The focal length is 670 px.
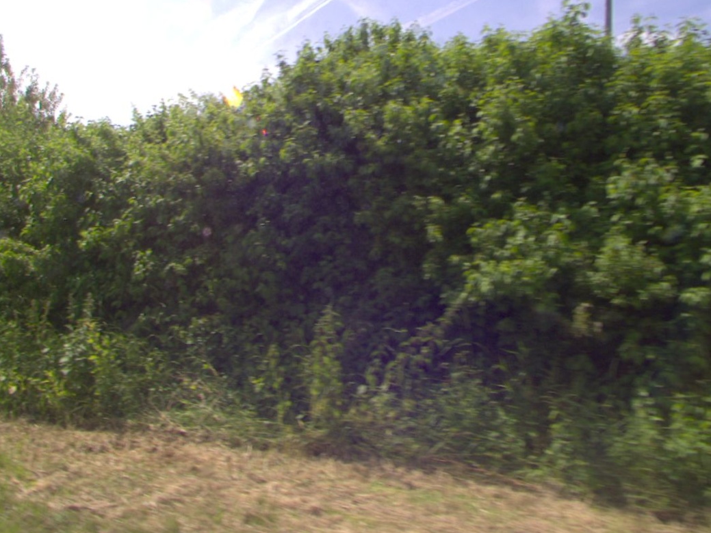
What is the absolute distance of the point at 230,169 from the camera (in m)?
7.41

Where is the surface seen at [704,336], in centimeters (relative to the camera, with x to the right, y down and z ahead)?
(253, 48, 512)

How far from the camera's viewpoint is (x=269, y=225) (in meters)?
6.83

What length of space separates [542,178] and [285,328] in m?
2.74

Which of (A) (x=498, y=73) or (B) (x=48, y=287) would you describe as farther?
(B) (x=48, y=287)

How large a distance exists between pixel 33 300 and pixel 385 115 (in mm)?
4684

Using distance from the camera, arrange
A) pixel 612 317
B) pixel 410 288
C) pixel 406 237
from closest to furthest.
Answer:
1. pixel 612 317
2. pixel 410 288
3. pixel 406 237

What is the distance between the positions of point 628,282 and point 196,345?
13.6 feet

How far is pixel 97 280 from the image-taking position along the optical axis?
7460 mm

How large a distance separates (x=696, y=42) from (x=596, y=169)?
1299 mm

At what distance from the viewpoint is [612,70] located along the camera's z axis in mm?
6327

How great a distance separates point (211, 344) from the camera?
6645mm

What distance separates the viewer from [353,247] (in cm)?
696

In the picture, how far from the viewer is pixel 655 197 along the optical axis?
5.25 m

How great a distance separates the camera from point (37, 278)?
7.62 m

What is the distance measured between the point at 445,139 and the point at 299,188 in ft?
4.94

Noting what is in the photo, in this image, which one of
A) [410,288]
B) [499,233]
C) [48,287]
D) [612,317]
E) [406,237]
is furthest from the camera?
[48,287]

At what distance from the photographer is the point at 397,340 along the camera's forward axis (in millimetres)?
6126

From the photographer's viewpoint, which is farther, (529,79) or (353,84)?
(353,84)

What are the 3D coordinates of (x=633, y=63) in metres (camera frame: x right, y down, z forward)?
(2.55, -1.80, 6.30)

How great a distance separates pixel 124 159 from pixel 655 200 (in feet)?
19.9

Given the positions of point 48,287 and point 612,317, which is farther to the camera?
point 48,287

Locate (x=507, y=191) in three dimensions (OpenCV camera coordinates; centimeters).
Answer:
(139, -67, 628)
